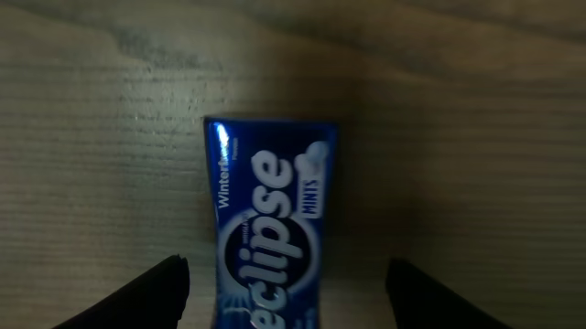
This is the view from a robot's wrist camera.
* **left-right and up-down from the gripper's centerline to the blue mint pack at (272,228):** left 6 mm, up 16 mm
